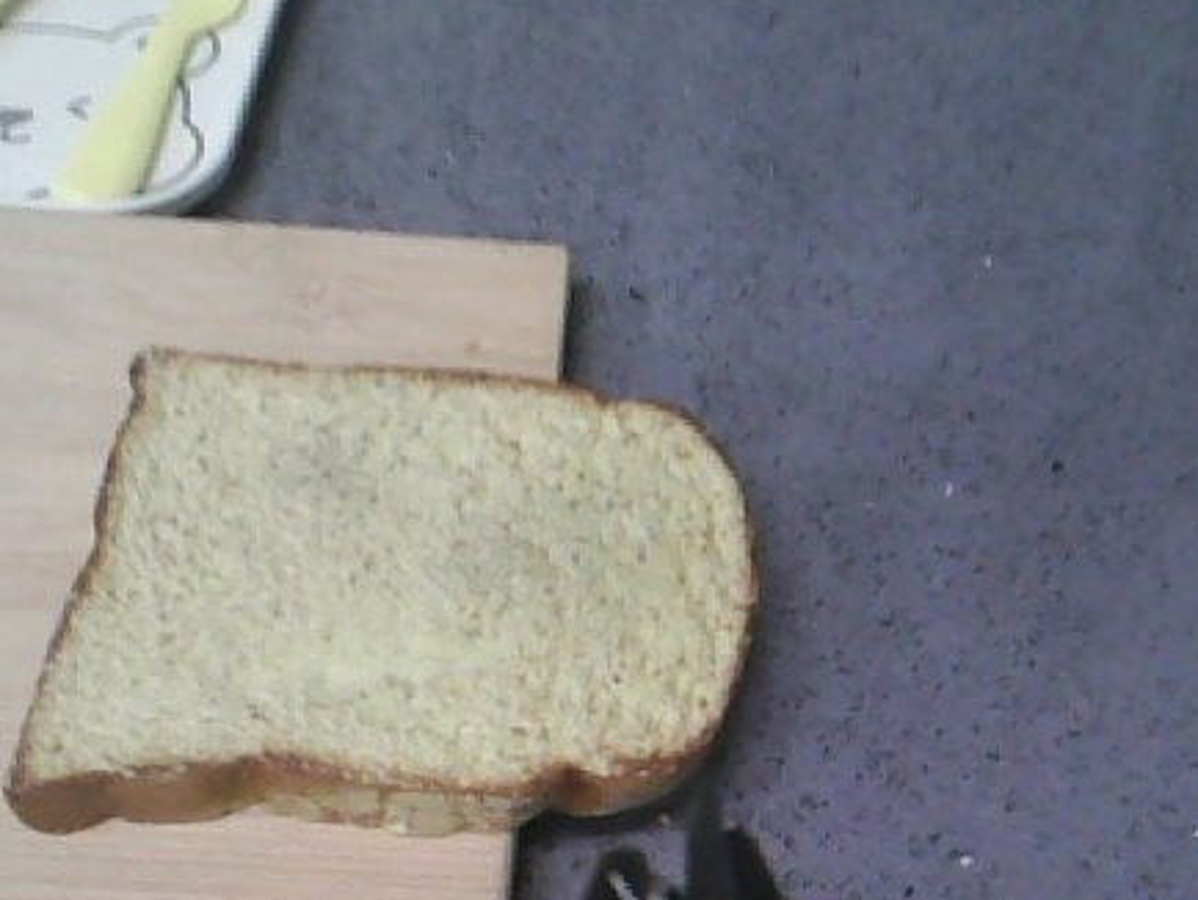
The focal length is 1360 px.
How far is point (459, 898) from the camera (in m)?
0.266
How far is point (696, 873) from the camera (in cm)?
11.1
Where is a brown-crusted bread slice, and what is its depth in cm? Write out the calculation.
Pixel: (376, 594)
Edges: (73, 588), (747, 636)
Span in pixels = sqrt((747 - 73)**2 + (636 - 588)**2) = 676 px
Actual span ~ 14.0 cm
Depth = focal length * actual span / span in pixels = 1360 * 14.0 / 676 = 28.2 cm
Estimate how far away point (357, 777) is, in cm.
26.0
